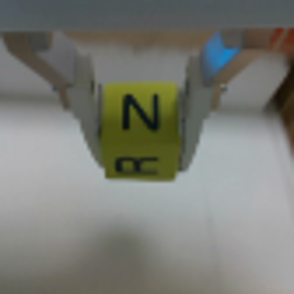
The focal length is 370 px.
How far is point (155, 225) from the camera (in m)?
0.253
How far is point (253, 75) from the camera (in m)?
0.289
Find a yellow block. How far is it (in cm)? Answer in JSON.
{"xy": [141, 134], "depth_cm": 16.4}
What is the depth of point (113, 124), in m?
0.165
